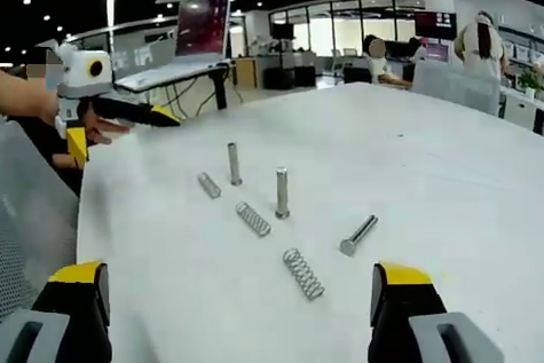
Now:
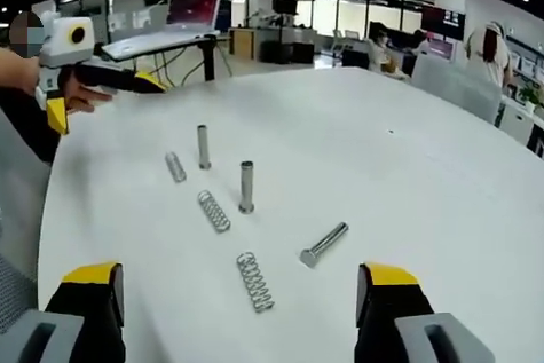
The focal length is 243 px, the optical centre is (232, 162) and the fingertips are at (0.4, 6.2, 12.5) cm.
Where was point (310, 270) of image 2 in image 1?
[350, 258]
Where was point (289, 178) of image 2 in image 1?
[316, 185]
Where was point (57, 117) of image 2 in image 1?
[78, 145]
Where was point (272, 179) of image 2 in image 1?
[301, 187]
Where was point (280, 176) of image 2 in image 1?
[307, 185]
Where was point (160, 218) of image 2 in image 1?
[202, 230]
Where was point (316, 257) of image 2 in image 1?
[355, 245]
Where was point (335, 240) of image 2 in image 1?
[368, 230]
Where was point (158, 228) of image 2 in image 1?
[201, 239]
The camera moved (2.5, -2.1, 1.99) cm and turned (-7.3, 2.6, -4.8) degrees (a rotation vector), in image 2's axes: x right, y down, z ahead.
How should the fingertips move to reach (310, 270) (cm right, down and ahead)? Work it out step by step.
Same point in image 1: (350, 258)
Lens distortion: too large to triangulate
Estimated depth ≈ 18.2 cm
Right of the camera ≈ 6.6 cm
Down from the camera ≈ 9.1 cm
Offset = (right, down, depth) − fingertips = (6.6, 9.1, 18.2) − (0.4, 6.2, 12.5) = (6.2, 2.9, 5.7) cm
If I closed now, would that point be between the fingertips? no
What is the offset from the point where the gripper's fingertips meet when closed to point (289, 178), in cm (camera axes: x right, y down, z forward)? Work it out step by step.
Same point in image 1: (316, 185)
Lens distortion: too large to triangulate
Estimated depth ≈ 29.3 cm
Right of the camera = (x − centre x) × depth ÷ focal length = (289 − 232) × 29.3 ÷ 243 = 6.9 cm
Down from the camera = (y − centre y) × depth ÷ focal length = (178 − 162) × 29.3 ÷ 243 = 1.9 cm
Offset = (right, down, depth) − fingertips = (6.9, 1.9, 29.3) − (0.4, 6.2, 12.5) = (6.5, -4.3, 16.8) cm
If I closed now, would that point be between the fingertips? no
